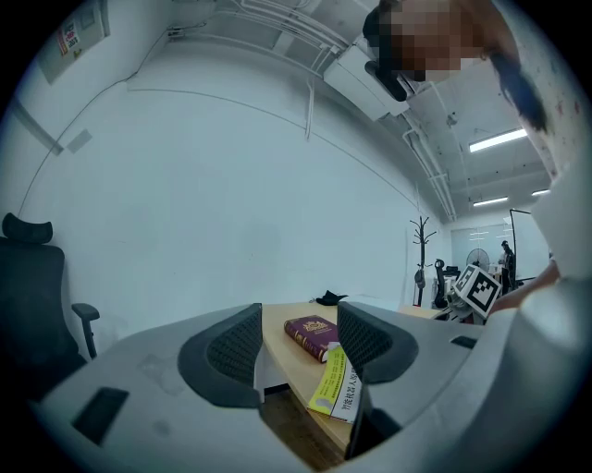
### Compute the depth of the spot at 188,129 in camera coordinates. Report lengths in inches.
23.7 inches

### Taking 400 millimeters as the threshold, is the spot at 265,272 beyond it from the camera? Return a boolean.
true

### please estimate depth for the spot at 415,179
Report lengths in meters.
2.351 meters

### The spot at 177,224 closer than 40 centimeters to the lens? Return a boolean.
false

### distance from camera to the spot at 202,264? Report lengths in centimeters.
63.2 centimeters

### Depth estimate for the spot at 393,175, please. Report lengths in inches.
68.8 inches

